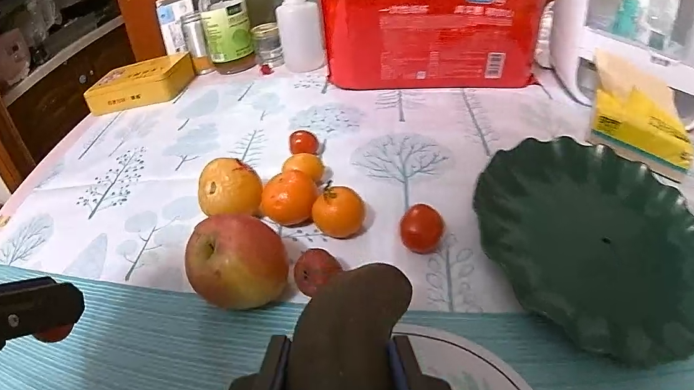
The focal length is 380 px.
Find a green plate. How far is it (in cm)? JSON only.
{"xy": [602, 248], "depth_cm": 25.5}
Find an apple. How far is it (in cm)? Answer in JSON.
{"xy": [235, 257], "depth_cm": 22.0}
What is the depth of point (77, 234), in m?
0.33
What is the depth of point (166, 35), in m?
0.56
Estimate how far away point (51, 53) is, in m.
1.05
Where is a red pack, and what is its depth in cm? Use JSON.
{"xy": [387, 35], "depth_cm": 39.7}
